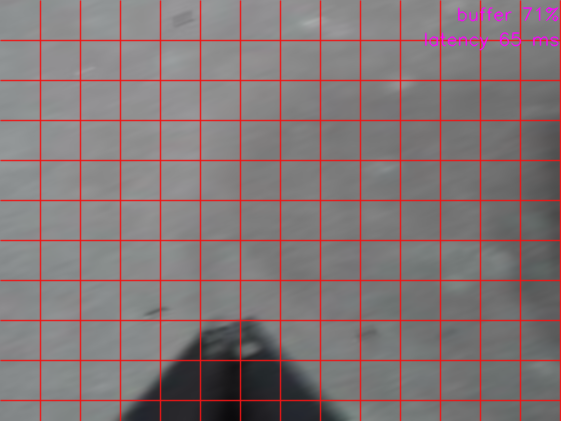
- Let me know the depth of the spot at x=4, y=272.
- 0.318 meters.
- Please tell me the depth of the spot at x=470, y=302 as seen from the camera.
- 0.338 meters.
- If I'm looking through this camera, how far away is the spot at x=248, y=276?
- 0.334 meters.
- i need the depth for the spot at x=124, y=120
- 0.412 meters.
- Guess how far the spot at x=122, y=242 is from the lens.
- 0.341 meters.
